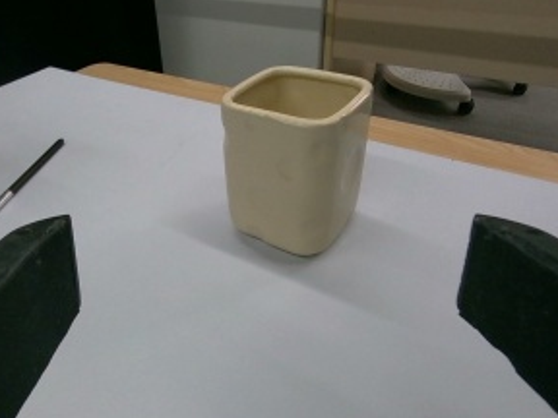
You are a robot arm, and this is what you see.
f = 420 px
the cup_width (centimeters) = 9.6
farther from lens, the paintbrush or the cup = paintbrush
